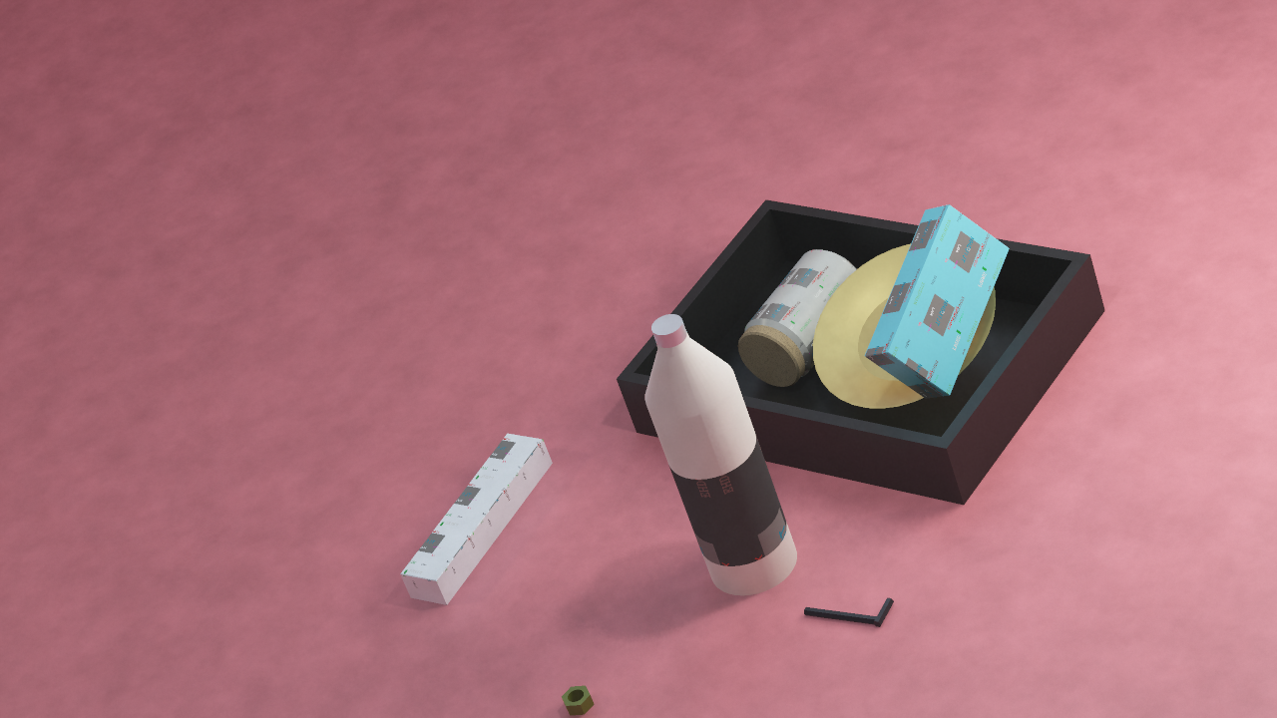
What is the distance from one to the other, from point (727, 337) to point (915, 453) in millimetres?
381

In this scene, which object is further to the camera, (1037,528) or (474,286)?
(474,286)

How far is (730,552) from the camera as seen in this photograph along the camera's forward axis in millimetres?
3381

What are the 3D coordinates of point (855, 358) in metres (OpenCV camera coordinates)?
(0.221, -0.001, 3.581)

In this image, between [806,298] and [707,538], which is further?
[806,298]

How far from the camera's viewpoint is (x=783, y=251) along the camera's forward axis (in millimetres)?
3798

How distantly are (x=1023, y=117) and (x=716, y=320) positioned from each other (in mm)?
446

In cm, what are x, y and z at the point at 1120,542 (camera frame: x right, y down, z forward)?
(45.6, 17.4, 332.2)

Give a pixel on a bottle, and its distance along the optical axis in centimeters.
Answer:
(717, 464), 331.1 centimeters

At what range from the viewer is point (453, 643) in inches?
137.18

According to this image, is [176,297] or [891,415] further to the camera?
[176,297]

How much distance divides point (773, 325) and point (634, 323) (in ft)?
0.819

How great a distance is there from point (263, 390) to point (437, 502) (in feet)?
1.104

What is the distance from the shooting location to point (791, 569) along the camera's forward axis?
3423 mm

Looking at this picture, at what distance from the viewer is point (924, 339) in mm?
3447

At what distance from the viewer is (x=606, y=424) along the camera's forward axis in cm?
368.3

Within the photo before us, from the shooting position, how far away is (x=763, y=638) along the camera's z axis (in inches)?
132.33

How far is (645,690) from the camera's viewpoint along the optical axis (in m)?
3.353
